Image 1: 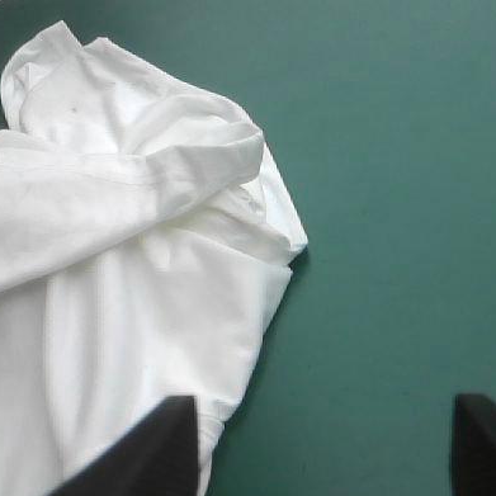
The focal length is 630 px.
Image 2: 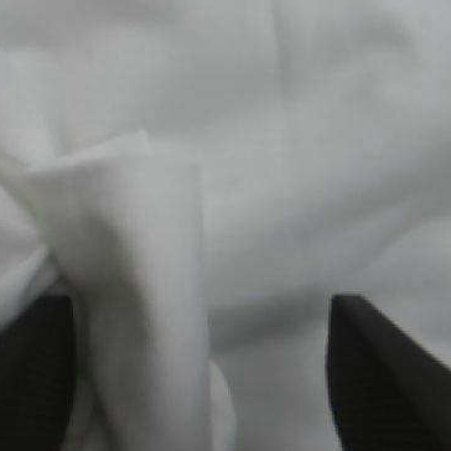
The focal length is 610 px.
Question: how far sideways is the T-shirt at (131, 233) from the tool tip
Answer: 15 mm left.

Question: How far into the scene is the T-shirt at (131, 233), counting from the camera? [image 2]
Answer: Approximately 124 mm.

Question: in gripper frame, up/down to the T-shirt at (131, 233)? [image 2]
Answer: Offset is 17 mm up.

